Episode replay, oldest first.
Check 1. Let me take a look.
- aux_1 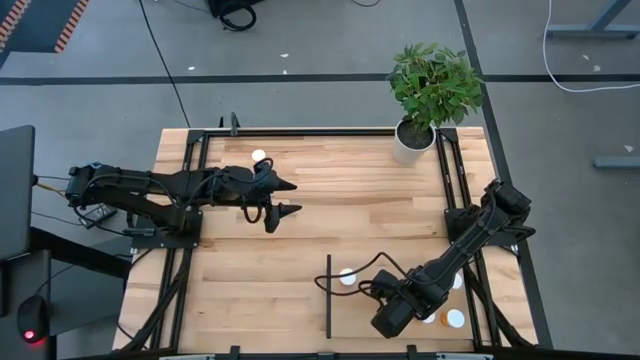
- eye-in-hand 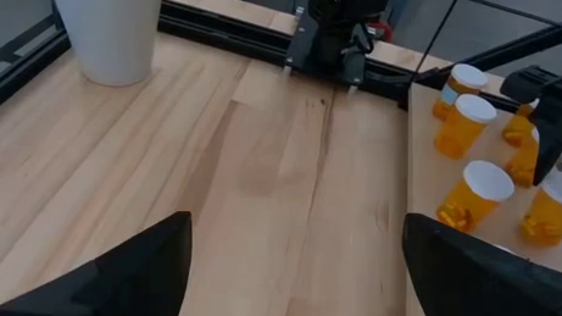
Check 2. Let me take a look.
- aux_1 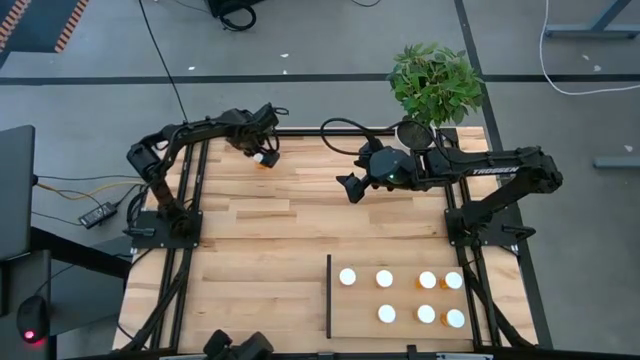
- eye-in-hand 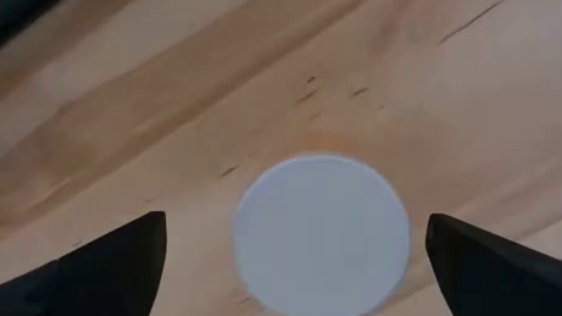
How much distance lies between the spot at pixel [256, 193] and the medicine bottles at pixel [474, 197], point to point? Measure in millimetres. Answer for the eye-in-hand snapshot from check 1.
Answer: The distance is about 224 mm.
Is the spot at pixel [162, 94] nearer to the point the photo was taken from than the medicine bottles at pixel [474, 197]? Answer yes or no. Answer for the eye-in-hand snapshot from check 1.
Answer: No
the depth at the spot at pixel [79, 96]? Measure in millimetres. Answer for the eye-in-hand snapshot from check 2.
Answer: Its depth is about 163 mm.
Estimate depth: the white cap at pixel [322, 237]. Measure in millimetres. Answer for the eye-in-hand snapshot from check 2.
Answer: 98 mm from the camera.
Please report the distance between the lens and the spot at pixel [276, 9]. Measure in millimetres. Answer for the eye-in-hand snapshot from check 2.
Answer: It's roughly 153 mm from the lens.
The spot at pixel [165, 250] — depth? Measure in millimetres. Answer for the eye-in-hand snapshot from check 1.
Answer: I'd say 82 mm.
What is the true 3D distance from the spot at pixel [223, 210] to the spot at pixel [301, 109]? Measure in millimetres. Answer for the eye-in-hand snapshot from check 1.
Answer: I get 218 mm.
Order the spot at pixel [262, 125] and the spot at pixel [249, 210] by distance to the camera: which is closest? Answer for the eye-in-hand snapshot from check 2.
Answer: The spot at pixel [249, 210], by the look of it.
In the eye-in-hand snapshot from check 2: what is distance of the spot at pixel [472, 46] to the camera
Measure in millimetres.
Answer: It's about 152 mm away.
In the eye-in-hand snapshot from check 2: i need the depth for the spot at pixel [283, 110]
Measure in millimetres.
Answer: Looks like 159 mm.
